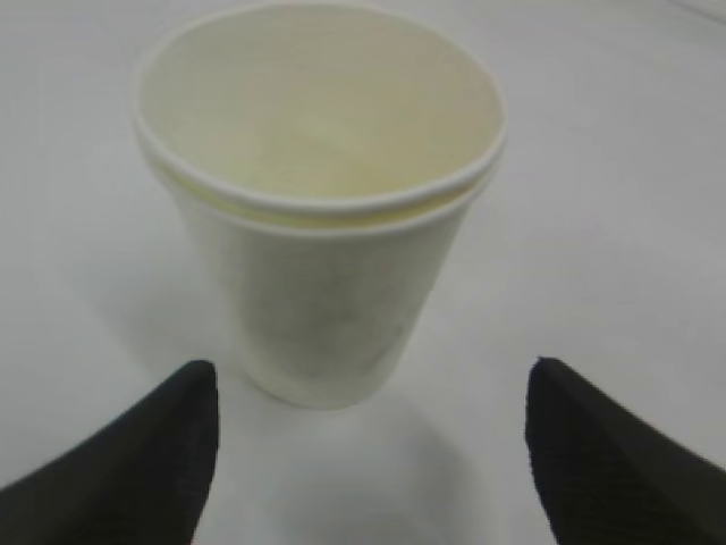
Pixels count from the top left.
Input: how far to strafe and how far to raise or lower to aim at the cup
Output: 1.3 centimeters left, 4.9 centimeters up.
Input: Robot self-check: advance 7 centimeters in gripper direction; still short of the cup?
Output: No.
